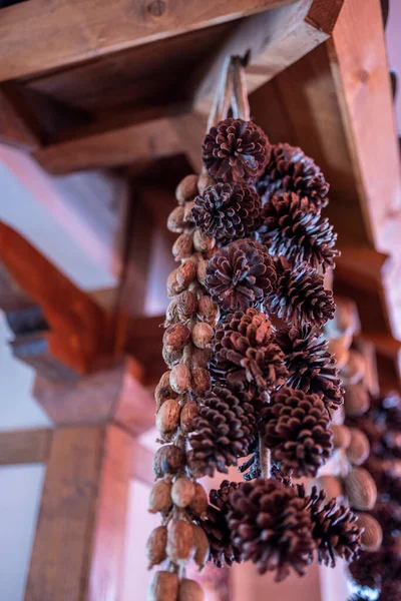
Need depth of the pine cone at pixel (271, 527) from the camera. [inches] 21.4
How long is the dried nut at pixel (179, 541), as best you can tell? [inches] 1.2
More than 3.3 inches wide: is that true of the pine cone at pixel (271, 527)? No.
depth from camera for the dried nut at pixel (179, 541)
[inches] 22.2
